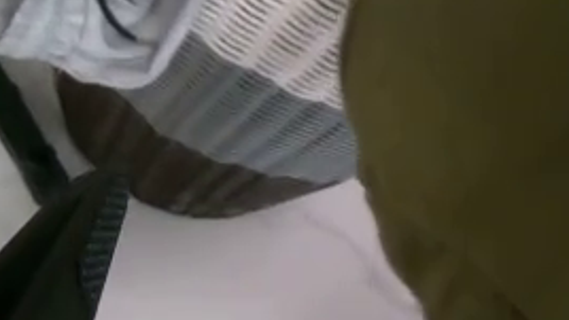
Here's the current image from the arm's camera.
Estimate depth: the point at [187, 20]. (in cm) Digits only.
Answer:
46.8
Estimate depth: the point at [170, 301]. (in cm) Digits only.
Answer:
77.7
Estimate depth: the point at [311, 41]. (in cm) Digits only.
Answer:
50.3
